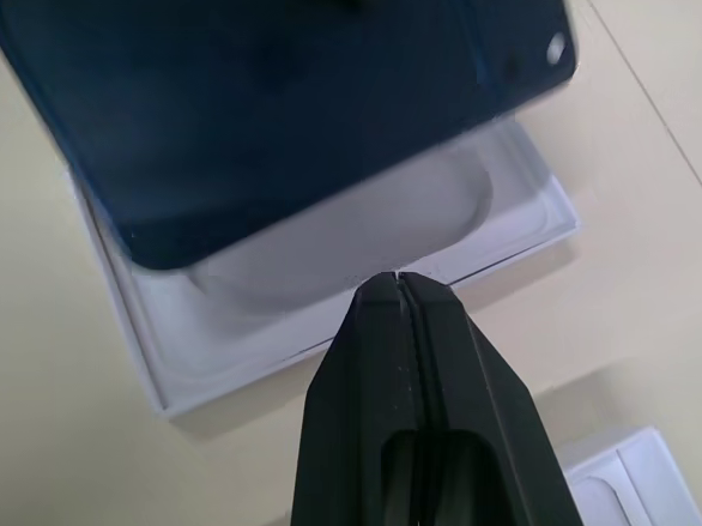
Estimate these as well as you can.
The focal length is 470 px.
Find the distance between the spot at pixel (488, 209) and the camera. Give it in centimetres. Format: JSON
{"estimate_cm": 19.8}
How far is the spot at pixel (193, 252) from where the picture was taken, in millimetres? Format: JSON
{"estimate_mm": 130}
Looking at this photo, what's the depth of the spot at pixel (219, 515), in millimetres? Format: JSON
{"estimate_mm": 142}
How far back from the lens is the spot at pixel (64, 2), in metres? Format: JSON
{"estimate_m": 0.104}
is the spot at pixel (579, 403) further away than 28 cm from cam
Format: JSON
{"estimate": false}
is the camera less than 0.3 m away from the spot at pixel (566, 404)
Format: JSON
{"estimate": true}
